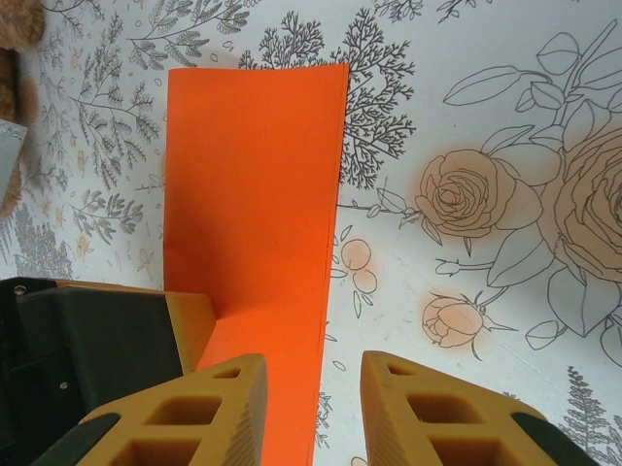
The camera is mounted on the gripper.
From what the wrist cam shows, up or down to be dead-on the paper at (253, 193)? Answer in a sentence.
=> To point right at the paper at (253, 193), the image-frame shift for the gripper is up.
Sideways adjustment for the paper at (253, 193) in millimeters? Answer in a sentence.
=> The lateral offset of the paper at (253, 193) from the gripper fingertips is 26 mm to the left.
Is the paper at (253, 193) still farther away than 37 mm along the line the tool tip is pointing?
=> yes
